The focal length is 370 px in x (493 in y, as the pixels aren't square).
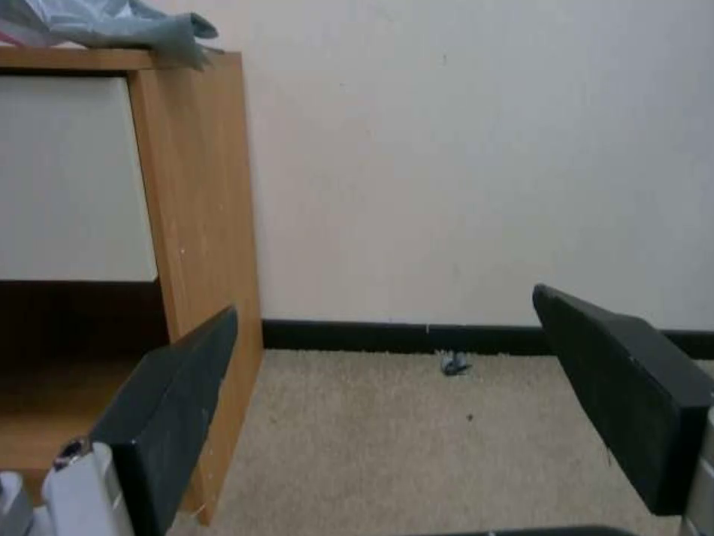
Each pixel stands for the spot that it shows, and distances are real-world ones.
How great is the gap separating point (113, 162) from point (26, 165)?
81 millimetres

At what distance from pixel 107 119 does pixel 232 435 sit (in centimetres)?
40.9

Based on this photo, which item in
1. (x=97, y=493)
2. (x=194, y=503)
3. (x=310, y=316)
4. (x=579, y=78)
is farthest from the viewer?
(x=310, y=316)

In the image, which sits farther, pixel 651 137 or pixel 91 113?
pixel 651 137

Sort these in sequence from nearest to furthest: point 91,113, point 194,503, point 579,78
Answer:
point 91,113, point 194,503, point 579,78

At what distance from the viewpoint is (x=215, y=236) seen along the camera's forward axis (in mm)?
511

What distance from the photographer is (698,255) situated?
0.74 meters

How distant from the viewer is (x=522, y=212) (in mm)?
709

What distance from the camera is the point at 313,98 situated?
63.9cm

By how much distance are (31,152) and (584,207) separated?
83.3 cm

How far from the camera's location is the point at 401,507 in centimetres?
55.5

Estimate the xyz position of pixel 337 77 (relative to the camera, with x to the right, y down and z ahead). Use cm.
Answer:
(-3.3, -24.6, 62.8)

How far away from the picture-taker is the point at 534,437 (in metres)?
0.67

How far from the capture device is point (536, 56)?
2.028 feet

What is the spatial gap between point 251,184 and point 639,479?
0.68 m

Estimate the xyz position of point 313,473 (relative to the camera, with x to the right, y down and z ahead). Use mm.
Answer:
(-70, 250, 592)

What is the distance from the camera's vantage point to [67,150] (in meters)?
0.34

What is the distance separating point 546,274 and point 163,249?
70.1 centimetres

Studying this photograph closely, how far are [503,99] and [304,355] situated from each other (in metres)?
0.55

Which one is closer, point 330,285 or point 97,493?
point 97,493

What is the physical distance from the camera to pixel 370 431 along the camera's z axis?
0.66 m

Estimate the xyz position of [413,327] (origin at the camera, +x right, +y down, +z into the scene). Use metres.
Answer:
(0.123, 0.096, 0.789)

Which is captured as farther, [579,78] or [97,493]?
[579,78]
